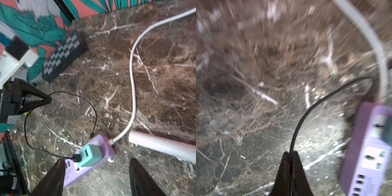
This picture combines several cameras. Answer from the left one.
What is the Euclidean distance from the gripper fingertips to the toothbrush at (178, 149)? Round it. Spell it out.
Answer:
Six inches.
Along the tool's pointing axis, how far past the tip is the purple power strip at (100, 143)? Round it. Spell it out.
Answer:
Five inches.
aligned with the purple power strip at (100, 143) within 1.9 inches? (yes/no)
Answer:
No.
